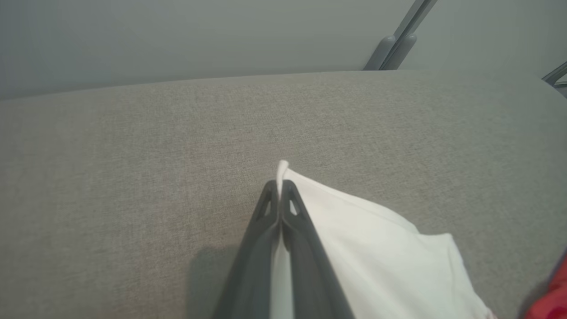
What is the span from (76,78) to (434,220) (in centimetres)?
54.5

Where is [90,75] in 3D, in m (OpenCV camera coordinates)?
(-0.330, -0.144, 0.374)

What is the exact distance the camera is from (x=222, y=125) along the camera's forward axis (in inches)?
6.59

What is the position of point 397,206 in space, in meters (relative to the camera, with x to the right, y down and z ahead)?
(0.085, 0.035, 0.162)

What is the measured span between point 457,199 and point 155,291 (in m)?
0.223

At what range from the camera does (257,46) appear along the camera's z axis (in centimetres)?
44.4

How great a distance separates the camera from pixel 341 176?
0.165 m

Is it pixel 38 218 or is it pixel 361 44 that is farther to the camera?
pixel 361 44

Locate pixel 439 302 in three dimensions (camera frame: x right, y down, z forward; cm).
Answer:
(9.9, 9.0, 13.0)

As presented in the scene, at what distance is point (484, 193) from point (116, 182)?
285mm

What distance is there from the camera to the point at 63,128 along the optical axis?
0.468 feet

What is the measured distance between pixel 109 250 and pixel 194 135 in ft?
0.280

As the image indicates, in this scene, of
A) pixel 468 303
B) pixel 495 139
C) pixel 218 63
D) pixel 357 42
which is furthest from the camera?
pixel 357 42

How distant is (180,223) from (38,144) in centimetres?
10.7

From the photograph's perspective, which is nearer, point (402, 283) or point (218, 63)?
point (402, 283)

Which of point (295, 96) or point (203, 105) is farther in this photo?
point (295, 96)

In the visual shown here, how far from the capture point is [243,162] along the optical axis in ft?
0.508

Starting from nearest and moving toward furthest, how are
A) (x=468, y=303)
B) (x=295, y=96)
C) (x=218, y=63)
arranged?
(x=468, y=303) → (x=295, y=96) → (x=218, y=63)

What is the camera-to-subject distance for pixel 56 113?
147 millimetres

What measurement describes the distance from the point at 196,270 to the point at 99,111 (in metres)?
0.131

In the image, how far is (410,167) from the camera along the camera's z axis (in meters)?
0.183

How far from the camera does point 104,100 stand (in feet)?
0.527

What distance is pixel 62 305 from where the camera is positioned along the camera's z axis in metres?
0.097
